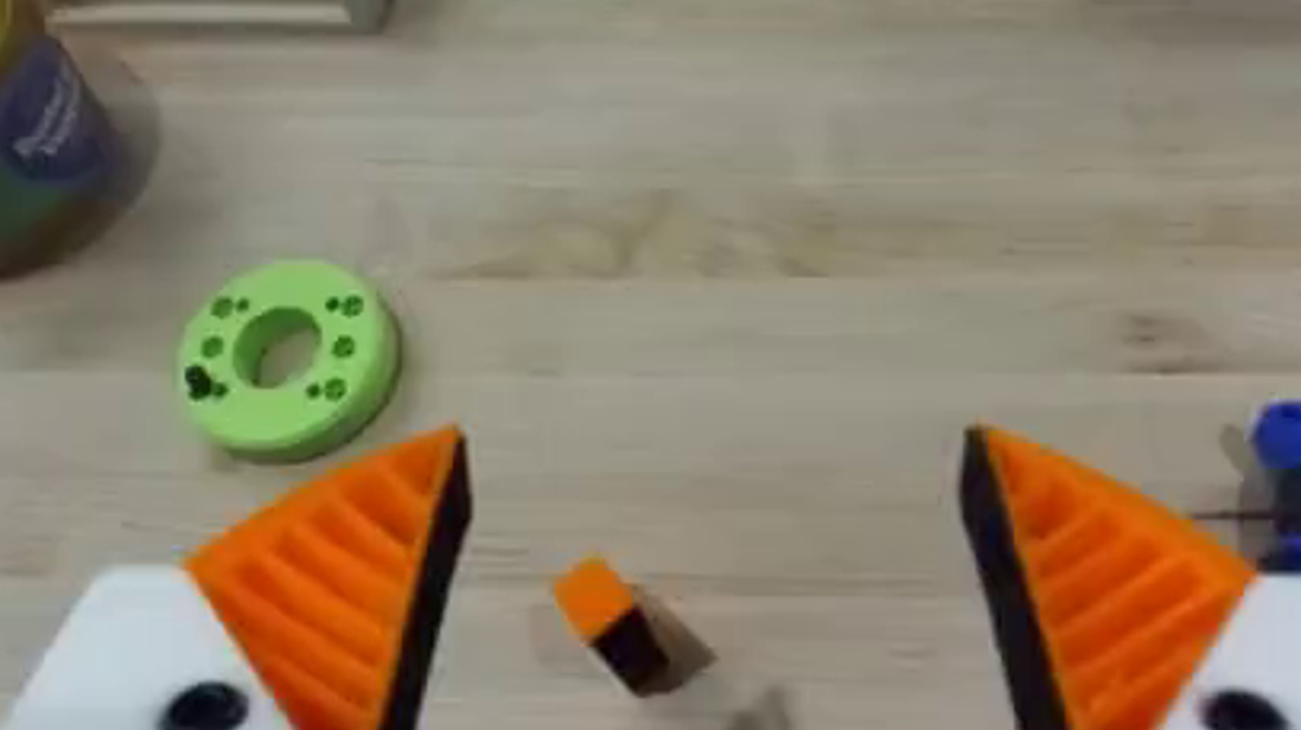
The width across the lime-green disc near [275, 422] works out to 9.1 centimeters.
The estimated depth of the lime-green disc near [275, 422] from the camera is 46.5 centimeters.
